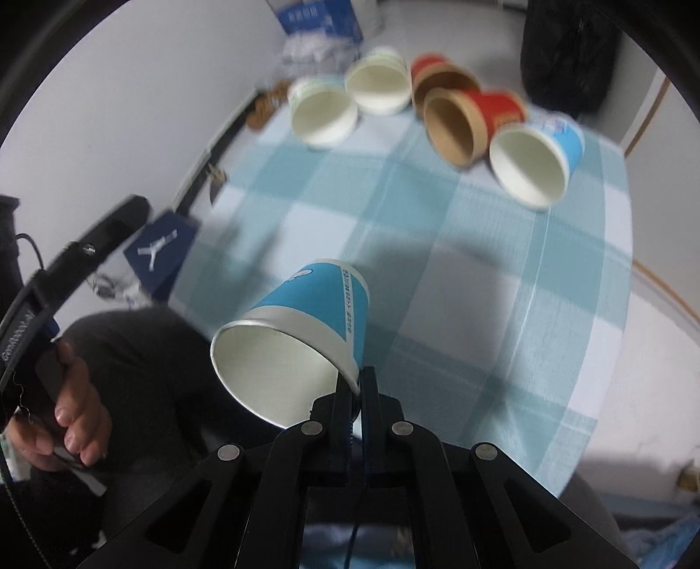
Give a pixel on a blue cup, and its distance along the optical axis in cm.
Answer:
[306, 328], 10.5 cm
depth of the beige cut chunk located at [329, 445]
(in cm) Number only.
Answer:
no beige cut chunk in view
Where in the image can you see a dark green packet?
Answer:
not in the image
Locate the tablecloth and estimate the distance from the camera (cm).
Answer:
[481, 272], 18.5 cm
